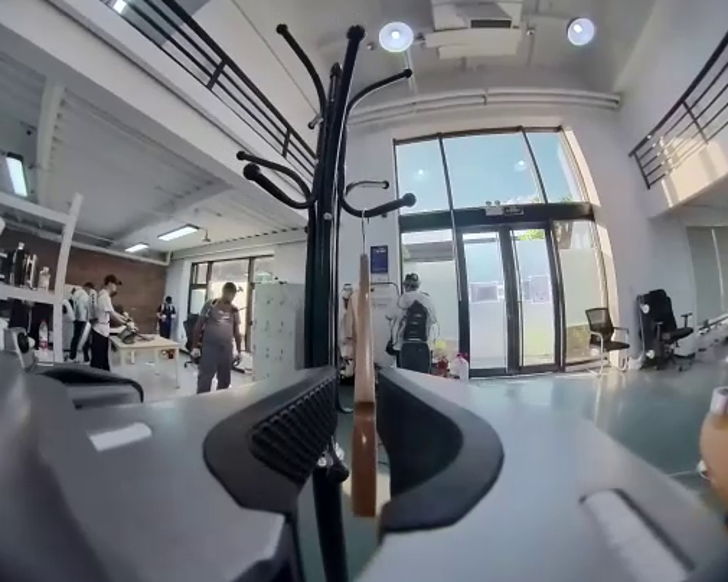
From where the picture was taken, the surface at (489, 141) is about 3.0 meters away.
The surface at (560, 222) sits 2.7 meters from the camera.
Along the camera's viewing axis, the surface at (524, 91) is 2.2 meters out.
